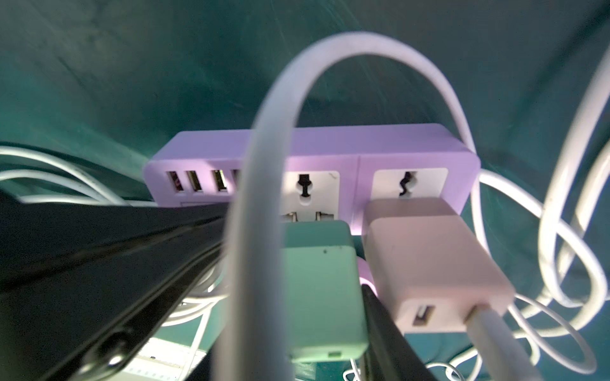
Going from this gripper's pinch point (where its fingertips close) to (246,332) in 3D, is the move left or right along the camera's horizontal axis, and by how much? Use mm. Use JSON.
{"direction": "left", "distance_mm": 19}

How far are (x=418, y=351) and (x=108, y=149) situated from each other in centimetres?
37.0

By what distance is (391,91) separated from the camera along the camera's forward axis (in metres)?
0.112

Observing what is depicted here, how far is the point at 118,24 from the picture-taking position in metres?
0.099

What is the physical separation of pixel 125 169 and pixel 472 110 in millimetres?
211

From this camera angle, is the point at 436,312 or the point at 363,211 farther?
the point at 363,211

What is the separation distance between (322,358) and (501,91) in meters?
0.143

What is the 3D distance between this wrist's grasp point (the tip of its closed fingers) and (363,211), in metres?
0.046

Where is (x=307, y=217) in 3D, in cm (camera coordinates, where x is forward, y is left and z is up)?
(11.0, -0.1, -1.9)

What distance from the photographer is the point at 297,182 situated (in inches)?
3.93

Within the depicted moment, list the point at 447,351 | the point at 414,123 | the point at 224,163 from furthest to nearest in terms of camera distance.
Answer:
the point at 447,351 > the point at 414,123 > the point at 224,163

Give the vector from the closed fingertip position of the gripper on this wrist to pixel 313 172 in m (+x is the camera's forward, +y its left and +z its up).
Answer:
(0.004, 0.001, 0.054)

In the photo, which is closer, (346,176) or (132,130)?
(346,176)

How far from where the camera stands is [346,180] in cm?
10.1

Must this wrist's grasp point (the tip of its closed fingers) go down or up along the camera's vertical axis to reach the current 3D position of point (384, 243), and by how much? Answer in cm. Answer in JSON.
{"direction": "up", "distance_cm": 2.7}

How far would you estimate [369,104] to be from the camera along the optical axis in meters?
0.116

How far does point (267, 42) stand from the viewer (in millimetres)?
102

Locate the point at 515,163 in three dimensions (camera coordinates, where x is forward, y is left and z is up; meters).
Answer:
(0.131, -0.129, 0.008)

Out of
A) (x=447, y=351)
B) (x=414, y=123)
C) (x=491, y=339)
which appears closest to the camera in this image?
(x=491, y=339)

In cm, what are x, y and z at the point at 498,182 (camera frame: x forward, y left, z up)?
(12.1, -10.9, -0.3)

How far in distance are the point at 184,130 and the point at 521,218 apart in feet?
0.773

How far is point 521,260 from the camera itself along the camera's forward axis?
7.05 inches

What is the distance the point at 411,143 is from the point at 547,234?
114 mm

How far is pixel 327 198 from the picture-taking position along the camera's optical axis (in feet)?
0.345

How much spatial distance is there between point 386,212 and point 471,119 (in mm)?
73

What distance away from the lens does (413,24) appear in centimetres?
9.8

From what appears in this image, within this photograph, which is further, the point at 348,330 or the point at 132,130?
the point at 132,130
